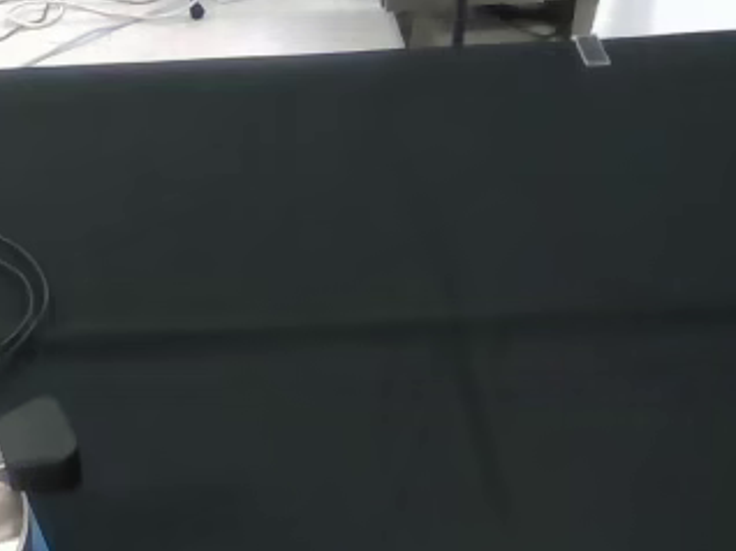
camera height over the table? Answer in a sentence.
It's 49.3 centimetres up.
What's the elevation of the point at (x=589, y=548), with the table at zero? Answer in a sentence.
Its height is 0.0 centimetres.
